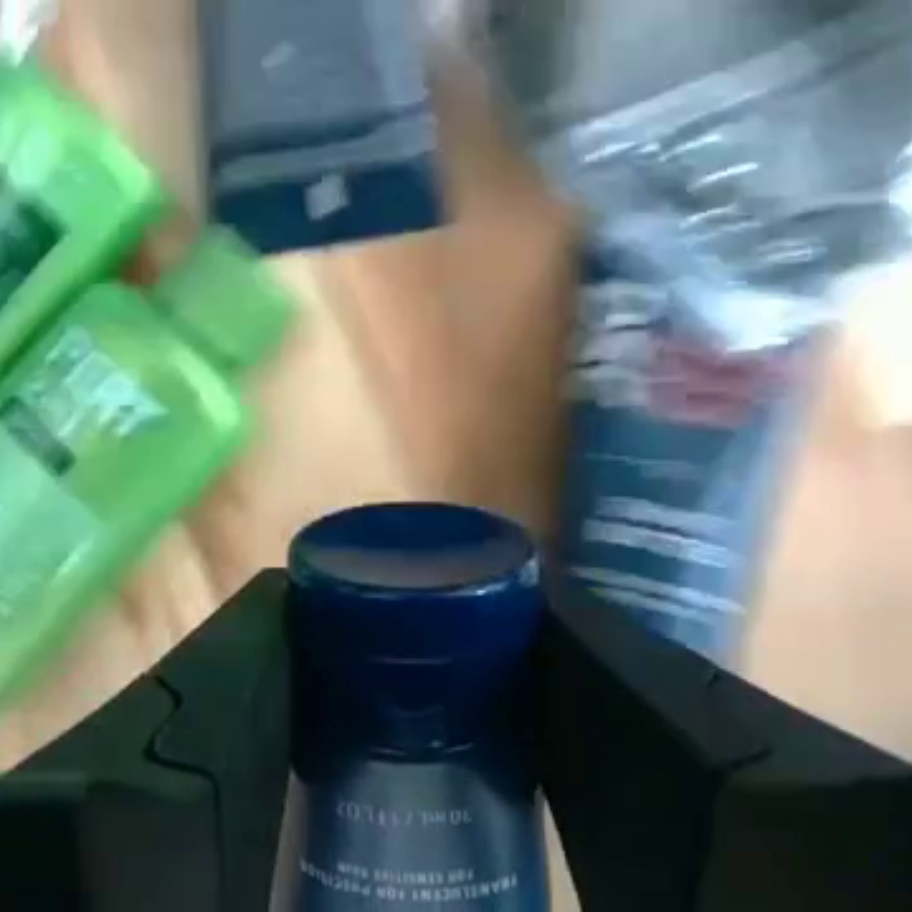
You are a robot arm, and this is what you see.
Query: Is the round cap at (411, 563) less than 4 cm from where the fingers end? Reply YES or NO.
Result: YES
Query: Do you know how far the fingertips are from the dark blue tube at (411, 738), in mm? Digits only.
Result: 26
